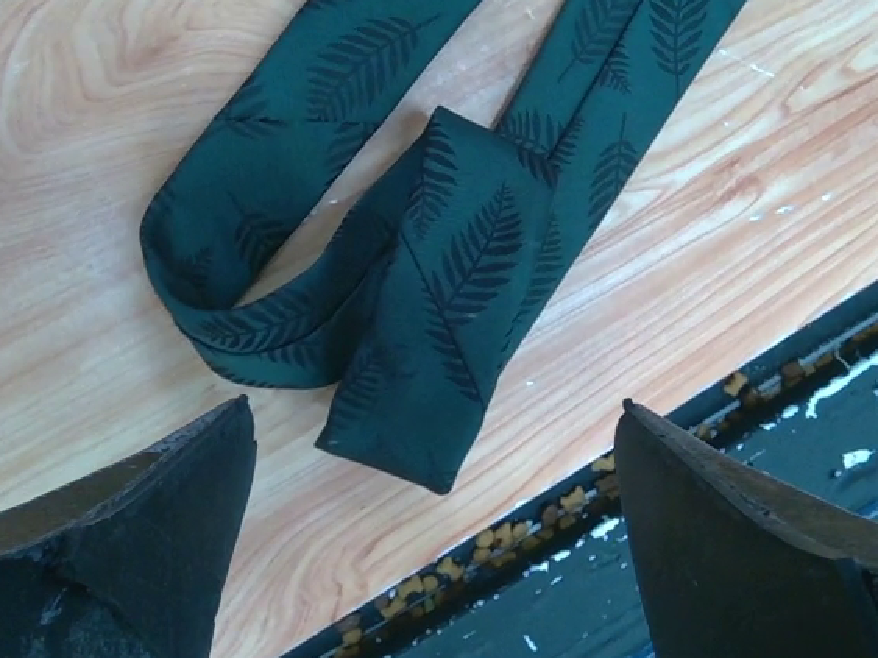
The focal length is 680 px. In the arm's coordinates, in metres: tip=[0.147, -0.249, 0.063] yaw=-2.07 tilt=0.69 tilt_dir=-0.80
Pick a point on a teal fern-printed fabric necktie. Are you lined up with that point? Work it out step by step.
Teal fern-printed fabric necktie: pixel (403, 317)
Going straight down, the gripper lands at: (408, 381)
Gap right in the image ≈ -0.002 m
Gap up in the image ≈ 0.016 m
Image right, in the arm's axes = (cos(yaw), sin(yaw)) = (cos(-2.07), sin(-2.07)) = (-0.479, -0.878)
Image up, in the arm's axes = (-sin(yaw), cos(yaw)) = (0.878, -0.479)
Move = gap right · image right + gap up · image up = -0.002 · (-0.479, -0.878) + 0.016 · (0.878, -0.479) = (0.015, -0.006) m
Goal = tip + move = (0.147, -0.249) + (0.015, -0.006) = (0.162, -0.255) m
Length of the move = √(0.015² + (-0.006)²) = 0.016 m
Lined up (within 0.02 m)? 0.016 < 0.02, so yes
